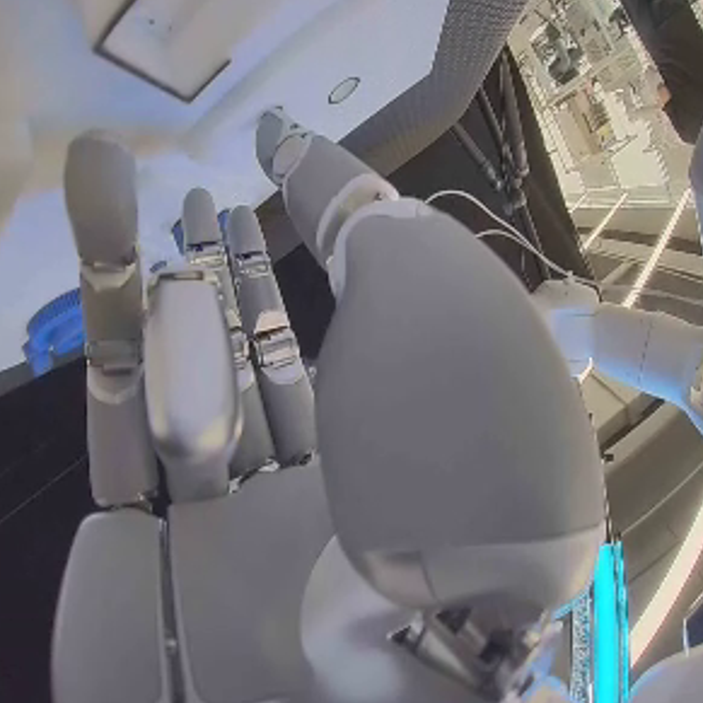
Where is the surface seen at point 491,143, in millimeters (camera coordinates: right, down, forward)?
(354, -395, 689)

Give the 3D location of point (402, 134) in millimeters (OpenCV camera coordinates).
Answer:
(73, -239, 405)

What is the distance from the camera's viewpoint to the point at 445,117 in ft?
1.535

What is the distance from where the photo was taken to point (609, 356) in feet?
1.309

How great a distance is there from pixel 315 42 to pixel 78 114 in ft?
0.327

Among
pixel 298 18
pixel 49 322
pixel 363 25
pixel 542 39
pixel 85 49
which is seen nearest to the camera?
pixel 85 49

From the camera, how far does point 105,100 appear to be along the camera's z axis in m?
0.071

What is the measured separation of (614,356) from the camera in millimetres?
392

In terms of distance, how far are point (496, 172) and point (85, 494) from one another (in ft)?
3.872

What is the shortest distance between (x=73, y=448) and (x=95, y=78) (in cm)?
89.5

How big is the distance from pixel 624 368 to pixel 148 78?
560 millimetres

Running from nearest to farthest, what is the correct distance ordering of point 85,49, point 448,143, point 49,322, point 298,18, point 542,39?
point 85,49, point 298,18, point 49,322, point 448,143, point 542,39

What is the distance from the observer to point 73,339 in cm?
18.3

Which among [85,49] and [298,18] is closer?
[85,49]

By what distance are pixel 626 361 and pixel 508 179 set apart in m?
0.432

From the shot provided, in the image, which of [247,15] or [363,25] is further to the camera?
[363,25]

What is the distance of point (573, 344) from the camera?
43.7cm

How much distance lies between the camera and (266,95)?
0.130 meters

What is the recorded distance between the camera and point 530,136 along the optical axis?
120.8 cm

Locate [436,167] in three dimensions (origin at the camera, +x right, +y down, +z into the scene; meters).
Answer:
(0.200, -0.333, 0.685)

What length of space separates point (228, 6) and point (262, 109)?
0.292ft

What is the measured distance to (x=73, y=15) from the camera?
4.2 centimetres

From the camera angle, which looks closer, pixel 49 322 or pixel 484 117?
pixel 49 322
